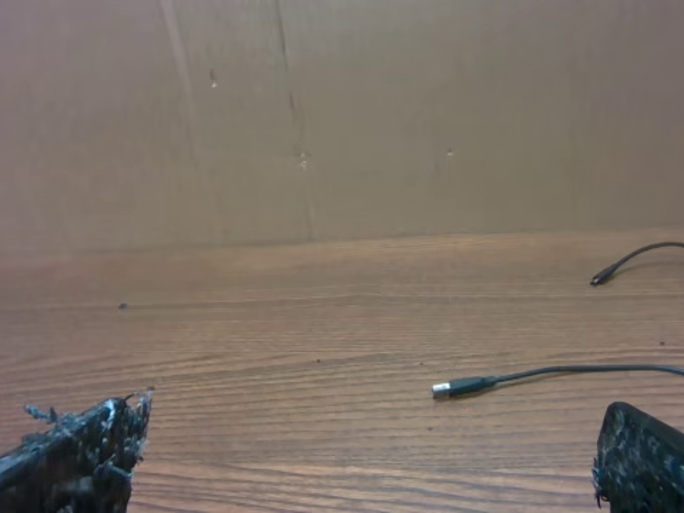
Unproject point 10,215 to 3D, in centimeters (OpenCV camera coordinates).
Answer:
(-50.3, -6.2, 73.9)

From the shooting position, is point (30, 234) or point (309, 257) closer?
point (309, 257)

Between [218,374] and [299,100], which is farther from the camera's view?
[299,100]

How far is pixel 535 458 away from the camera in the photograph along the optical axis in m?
0.290

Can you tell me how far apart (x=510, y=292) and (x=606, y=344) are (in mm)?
111

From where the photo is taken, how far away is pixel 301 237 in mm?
666

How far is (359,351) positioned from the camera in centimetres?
41.9

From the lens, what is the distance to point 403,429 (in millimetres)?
329

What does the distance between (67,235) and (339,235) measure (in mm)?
425

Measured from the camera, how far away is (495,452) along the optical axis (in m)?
0.299

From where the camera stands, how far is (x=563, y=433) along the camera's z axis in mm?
303

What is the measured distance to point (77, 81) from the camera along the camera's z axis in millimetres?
630

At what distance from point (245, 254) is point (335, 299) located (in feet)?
0.643

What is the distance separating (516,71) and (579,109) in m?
0.088

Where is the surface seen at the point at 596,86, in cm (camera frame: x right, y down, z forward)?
(29.8, -19.9, 51.5)

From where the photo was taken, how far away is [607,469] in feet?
0.294

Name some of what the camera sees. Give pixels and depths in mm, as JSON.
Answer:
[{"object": "brown cardboard wall", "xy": [381, 116], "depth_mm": 576}]

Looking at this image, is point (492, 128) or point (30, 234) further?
point (30, 234)
